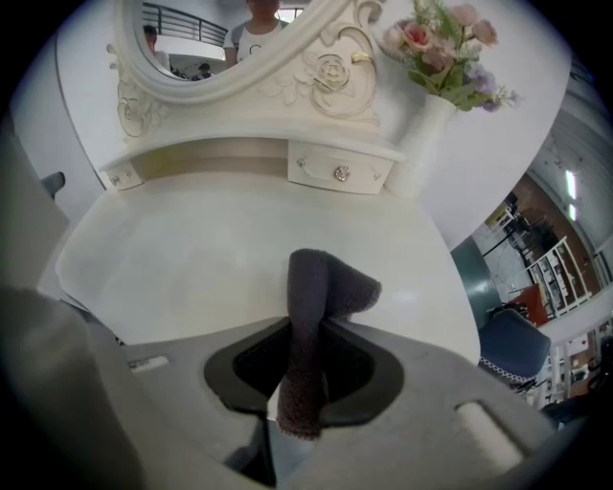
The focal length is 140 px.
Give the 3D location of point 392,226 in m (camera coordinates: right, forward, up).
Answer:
(0.136, 0.212, 0.029)

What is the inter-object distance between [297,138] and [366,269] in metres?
0.20

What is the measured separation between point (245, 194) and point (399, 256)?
0.25 m

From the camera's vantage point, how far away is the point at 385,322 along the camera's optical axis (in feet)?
0.42

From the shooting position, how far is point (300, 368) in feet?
0.29

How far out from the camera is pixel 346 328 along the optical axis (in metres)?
0.09

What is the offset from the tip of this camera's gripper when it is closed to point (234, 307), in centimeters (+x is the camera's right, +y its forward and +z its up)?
(-6.3, 1.7, -0.7)

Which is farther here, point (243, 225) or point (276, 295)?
point (243, 225)

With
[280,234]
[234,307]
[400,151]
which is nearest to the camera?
[234,307]

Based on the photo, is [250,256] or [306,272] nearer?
[306,272]

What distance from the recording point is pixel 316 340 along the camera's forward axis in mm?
94

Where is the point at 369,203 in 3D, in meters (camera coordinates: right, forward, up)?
(0.108, 0.239, 0.073)

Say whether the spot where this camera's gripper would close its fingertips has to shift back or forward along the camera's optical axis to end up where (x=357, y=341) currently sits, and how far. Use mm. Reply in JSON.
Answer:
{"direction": "back", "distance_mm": 37}

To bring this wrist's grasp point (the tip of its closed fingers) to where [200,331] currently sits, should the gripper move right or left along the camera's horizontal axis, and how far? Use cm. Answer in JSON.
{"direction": "left", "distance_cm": 9.4}

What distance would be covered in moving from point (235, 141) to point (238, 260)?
11.84 inches

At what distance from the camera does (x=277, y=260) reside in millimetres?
157

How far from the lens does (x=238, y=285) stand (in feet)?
0.45

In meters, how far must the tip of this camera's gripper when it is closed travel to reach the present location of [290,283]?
0.02

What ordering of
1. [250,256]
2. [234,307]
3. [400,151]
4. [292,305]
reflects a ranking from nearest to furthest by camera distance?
[292,305], [234,307], [250,256], [400,151]

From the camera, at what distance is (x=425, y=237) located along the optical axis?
0.21m

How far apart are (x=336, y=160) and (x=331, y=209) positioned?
0.07m

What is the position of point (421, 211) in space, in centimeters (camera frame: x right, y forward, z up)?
(24.0, 25.4, 7.1)

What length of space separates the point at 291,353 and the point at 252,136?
10.38 inches

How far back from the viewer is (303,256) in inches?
4.50

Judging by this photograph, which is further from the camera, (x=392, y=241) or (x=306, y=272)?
(x=392, y=241)

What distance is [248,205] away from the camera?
0.20 meters

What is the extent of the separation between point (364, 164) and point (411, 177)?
0.349ft
